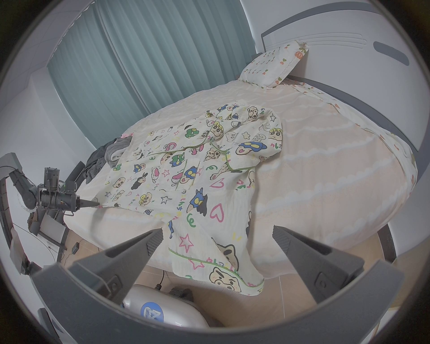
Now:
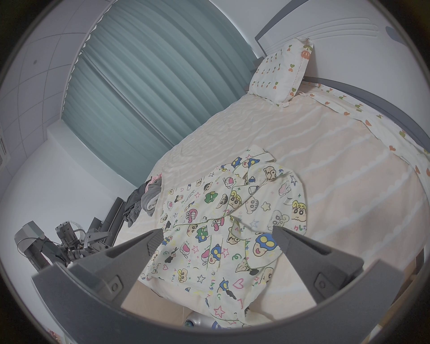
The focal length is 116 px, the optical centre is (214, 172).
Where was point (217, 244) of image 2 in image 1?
[192, 166]
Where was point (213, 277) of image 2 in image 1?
[184, 195]
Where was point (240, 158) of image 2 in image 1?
[226, 105]
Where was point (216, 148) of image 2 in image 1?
[199, 109]
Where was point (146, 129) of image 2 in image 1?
[127, 91]
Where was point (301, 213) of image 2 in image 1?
[277, 134]
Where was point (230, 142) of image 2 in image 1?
[214, 105]
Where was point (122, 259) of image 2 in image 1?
on the gripper
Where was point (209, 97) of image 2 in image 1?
[200, 75]
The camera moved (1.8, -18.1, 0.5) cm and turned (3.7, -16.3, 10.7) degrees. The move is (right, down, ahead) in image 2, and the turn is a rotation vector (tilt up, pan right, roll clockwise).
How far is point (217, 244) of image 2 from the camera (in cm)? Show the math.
Same point in image 1: (192, 166)
Lens distortion: too large to triangulate
Estimated depth ~ 27.4 cm
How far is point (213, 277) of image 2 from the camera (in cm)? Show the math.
Same point in image 1: (184, 195)
Lens distortion: too large to triangulate
Estimated depth ~ 21.3 cm
